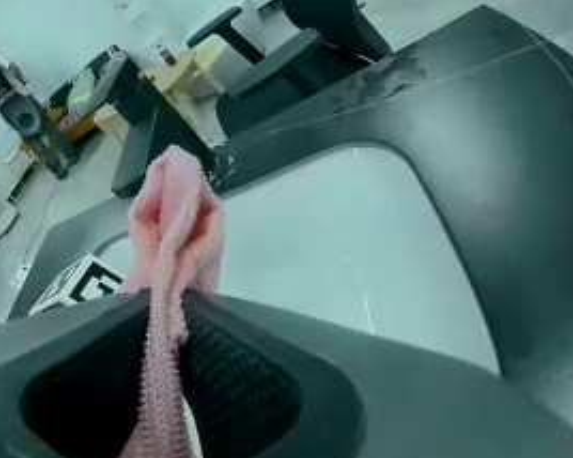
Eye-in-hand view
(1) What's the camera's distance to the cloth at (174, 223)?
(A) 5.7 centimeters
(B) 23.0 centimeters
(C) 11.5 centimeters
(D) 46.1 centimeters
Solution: C
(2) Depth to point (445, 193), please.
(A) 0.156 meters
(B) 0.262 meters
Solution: B
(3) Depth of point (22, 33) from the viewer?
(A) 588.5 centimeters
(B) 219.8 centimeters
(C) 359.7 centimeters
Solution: B
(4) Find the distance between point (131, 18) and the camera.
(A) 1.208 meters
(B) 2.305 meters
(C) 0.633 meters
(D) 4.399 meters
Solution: B
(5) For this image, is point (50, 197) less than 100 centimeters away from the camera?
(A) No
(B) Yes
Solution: A
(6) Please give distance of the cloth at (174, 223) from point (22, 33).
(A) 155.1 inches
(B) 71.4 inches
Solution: A
